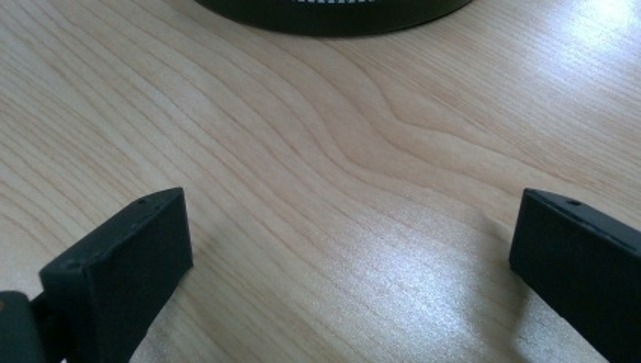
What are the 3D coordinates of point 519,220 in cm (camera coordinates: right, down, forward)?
(5.4, 1.1, 8.9)

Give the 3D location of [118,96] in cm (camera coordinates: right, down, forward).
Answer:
(-9.4, -4.0, 15.2)

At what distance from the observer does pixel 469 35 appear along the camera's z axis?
0.160 meters

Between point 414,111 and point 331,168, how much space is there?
1.81 inches

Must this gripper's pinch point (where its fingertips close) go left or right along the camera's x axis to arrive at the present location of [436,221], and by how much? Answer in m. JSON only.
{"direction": "right", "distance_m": 0.036}

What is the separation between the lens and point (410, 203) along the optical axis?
13.0cm

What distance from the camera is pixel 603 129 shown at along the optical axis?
139 mm

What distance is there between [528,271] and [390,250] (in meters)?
0.046

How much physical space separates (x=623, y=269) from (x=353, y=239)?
0.078 m

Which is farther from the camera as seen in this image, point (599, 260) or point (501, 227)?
point (501, 227)

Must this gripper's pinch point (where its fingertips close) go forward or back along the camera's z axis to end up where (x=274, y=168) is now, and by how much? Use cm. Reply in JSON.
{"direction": "forward", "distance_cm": 2.4}

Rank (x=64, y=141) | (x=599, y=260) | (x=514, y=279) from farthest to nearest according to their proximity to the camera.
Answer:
1. (x=64, y=141)
2. (x=514, y=279)
3. (x=599, y=260)

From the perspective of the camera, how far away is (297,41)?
0.529ft

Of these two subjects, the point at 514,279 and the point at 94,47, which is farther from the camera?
the point at 94,47

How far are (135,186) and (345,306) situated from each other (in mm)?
97

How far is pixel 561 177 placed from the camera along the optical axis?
0.132 m

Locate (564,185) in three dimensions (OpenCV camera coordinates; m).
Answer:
(0.098, 0.002, 0.131)

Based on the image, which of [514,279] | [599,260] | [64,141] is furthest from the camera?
[64,141]

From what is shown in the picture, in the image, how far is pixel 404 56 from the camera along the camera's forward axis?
0.513ft

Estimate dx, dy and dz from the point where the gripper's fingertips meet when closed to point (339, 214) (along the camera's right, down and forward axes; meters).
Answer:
(-0.001, 0.006, 0.017)

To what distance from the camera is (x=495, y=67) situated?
0.501 ft

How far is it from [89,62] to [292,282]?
0.146 meters

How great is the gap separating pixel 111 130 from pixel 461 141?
0.154 meters

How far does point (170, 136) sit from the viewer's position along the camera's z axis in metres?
0.144

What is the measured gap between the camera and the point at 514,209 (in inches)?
5.04

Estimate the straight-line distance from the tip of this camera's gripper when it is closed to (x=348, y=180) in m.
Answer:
0.023

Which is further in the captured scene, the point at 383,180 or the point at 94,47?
the point at 94,47
